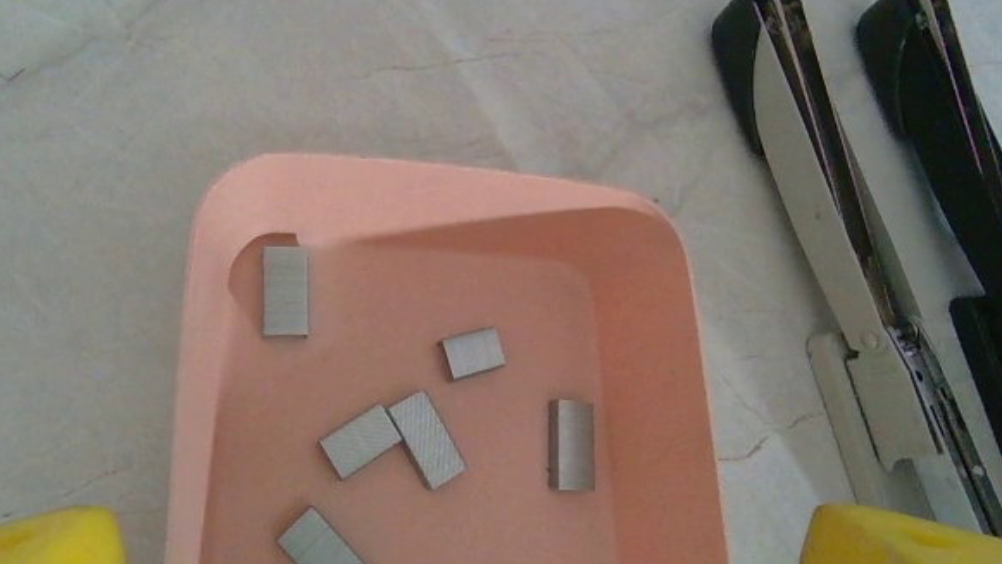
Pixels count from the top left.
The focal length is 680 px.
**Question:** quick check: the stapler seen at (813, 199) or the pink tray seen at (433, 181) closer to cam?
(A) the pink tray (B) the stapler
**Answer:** A

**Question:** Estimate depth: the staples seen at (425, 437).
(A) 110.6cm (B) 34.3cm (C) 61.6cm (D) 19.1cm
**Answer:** D

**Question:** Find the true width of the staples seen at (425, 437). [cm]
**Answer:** 1.2cm

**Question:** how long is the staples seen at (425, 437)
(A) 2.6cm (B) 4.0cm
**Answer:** A

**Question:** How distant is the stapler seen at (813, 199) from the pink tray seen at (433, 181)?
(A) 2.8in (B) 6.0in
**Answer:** B

